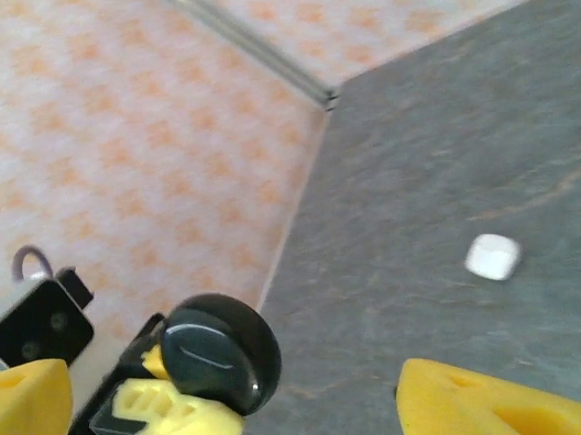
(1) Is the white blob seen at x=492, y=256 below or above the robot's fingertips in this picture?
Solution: Above.
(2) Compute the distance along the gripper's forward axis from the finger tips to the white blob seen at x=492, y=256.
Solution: 11.9 inches.
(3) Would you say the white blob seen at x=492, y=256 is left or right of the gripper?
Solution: Right.
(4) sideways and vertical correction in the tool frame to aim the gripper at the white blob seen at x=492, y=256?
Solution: Right: 10.3 inches; down: 5.9 inches.
